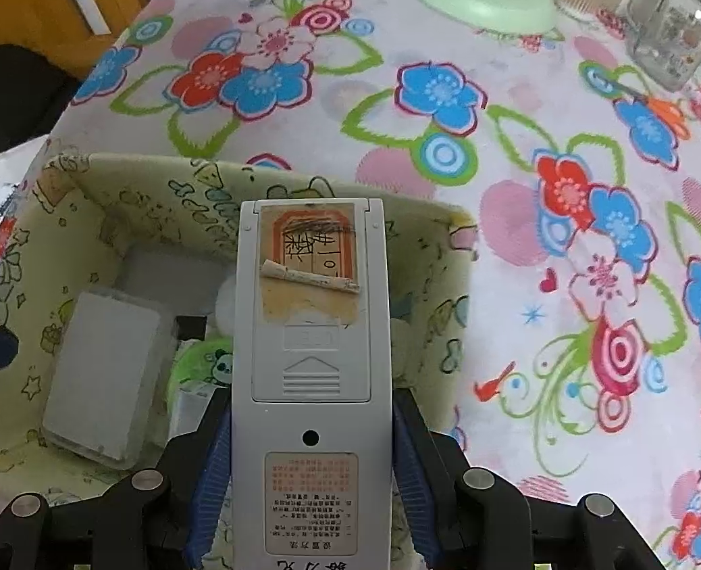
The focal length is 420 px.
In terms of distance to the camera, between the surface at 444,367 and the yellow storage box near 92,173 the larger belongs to the yellow storage box near 92,173.
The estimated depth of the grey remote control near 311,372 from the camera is 11 cm.
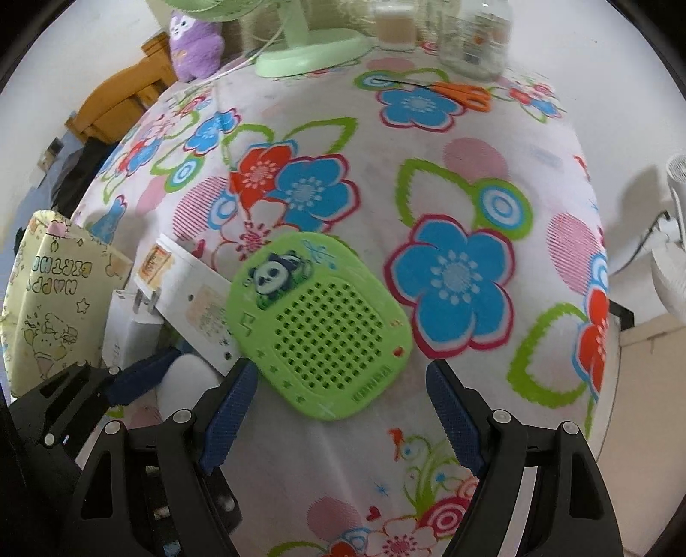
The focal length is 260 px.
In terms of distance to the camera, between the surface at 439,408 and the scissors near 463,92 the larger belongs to the scissors near 463,92.
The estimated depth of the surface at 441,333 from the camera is 13 cm.
